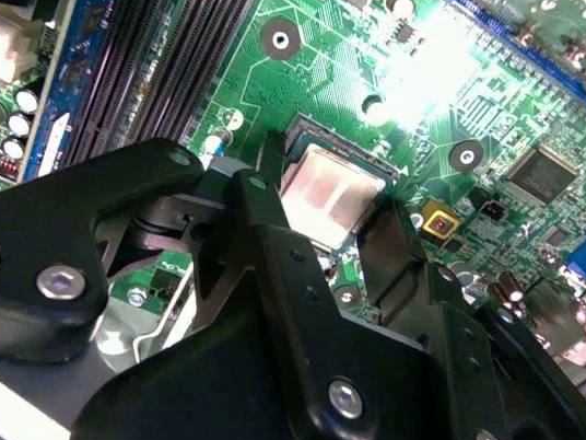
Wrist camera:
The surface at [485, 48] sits 132 millimeters from the camera.
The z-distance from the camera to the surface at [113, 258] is 99 millimeters.
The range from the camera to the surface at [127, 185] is 90 millimeters.
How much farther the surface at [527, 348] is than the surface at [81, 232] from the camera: 34 millimeters.
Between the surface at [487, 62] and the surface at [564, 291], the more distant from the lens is the surface at [564, 291].
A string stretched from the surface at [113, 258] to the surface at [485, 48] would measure 123 millimeters.
